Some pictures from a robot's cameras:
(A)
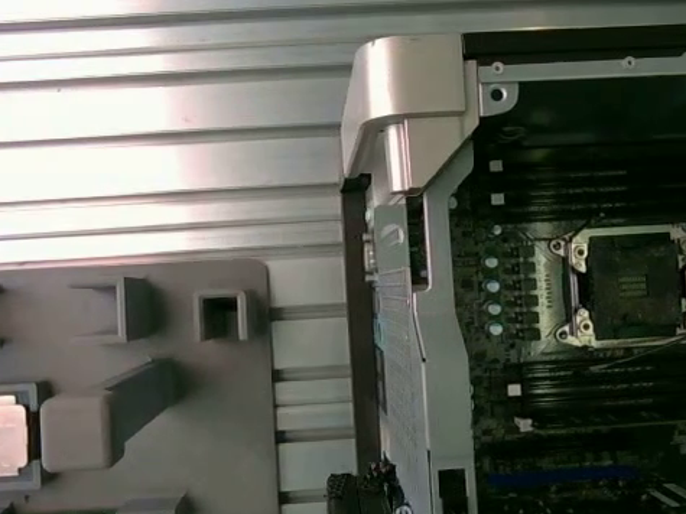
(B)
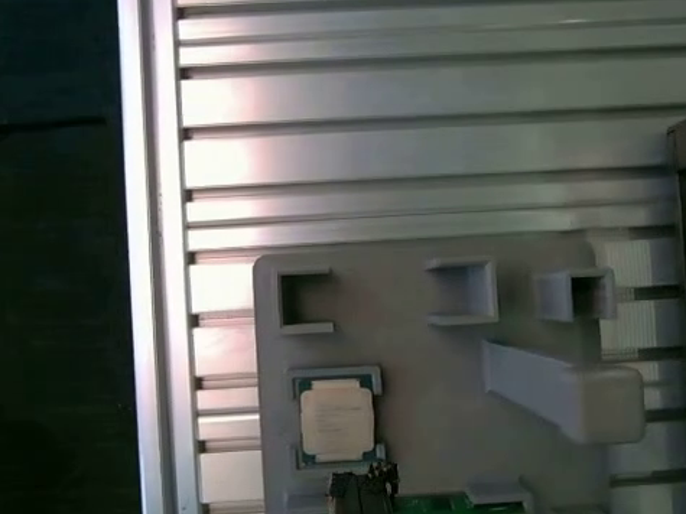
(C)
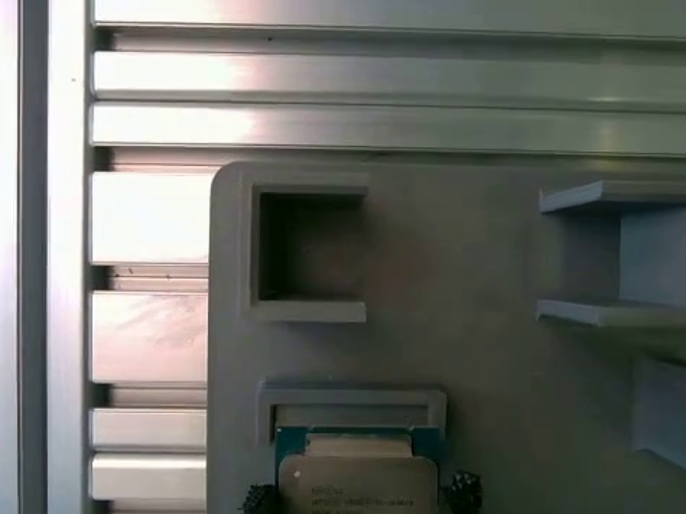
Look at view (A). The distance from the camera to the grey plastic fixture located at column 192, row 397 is 36.0 cm.
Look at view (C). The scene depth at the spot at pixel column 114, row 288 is 19.2 cm.
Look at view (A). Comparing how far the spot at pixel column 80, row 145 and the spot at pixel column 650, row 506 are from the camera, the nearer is the spot at pixel column 650, row 506.
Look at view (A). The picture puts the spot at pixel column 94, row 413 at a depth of 22.1 cm.
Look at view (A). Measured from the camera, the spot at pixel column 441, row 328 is 21.6 cm away.
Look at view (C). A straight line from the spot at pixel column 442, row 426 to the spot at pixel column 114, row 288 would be 11.7 cm long.
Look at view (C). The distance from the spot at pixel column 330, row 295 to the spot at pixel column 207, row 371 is 4.9 cm.
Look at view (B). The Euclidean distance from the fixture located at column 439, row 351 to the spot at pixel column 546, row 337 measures 6.9 cm.
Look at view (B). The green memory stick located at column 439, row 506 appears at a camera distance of 34.0 cm.
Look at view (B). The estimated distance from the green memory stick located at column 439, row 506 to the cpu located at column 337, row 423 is 7.9 cm.
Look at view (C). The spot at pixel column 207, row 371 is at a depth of 19.0 cm.
